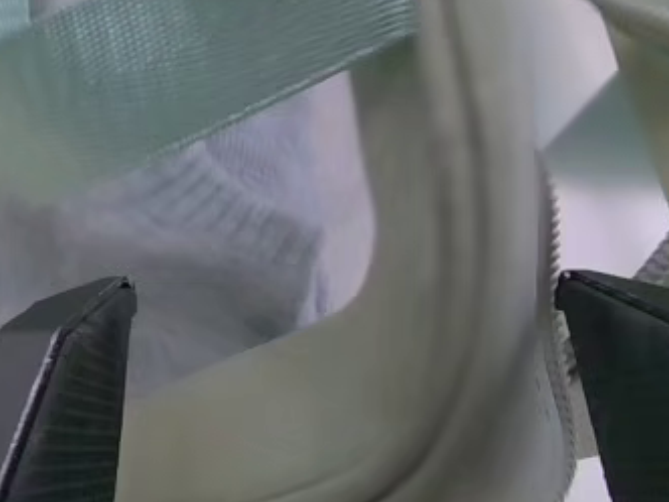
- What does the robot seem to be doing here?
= It seems to be handling a soft fabric bag or pouch, perhaps to open it or move something in or out of it.
- Looking at this photo, is the spot at (416,388) or the spot at (59,390) farther from where the picture was taken?
= spot at (416,388)
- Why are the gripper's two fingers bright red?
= They aren't red; they're black.
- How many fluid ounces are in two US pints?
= 32 fluid ounces
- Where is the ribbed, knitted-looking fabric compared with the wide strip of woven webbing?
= The ribbed grey fabric is just below the pale green webbing strip, on the left side of the view.
